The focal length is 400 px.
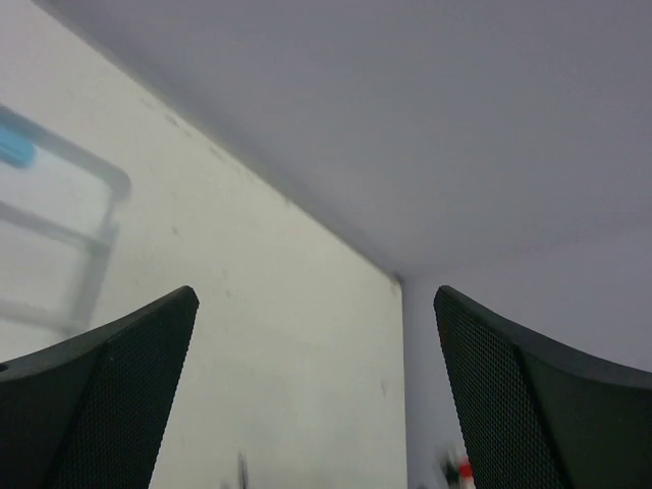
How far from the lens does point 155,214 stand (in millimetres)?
461

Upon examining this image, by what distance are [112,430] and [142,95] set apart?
48.6 cm

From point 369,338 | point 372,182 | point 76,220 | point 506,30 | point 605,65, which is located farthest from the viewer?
point 369,338

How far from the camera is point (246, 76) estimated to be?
0.504 meters

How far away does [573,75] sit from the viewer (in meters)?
0.473

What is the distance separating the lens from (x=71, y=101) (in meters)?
0.408

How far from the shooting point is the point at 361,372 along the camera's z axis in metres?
0.756

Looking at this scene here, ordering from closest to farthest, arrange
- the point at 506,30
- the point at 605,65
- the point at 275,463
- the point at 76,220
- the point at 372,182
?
the point at 76,220 < the point at 506,30 < the point at 605,65 < the point at 275,463 < the point at 372,182

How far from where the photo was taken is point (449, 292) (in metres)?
0.133

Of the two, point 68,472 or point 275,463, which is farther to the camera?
point 275,463

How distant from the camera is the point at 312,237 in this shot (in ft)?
2.369

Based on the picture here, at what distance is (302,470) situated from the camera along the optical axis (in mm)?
567

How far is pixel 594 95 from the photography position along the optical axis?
0.496 m

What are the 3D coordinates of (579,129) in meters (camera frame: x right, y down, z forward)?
(0.341, -0.163, 0.544)

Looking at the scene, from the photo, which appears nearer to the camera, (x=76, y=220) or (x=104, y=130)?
(x=76, y=220)

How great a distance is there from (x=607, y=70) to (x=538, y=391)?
0.536 m

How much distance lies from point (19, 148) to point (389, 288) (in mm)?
748

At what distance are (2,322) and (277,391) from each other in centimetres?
34.2

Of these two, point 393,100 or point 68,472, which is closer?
point 68,472

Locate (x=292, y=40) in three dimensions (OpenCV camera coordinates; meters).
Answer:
(-0.046, -0.239, 0.455)

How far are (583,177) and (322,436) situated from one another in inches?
22.90

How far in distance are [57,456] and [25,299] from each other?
1.084 feet

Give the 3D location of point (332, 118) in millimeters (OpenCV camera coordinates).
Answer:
(0, -180, 553)
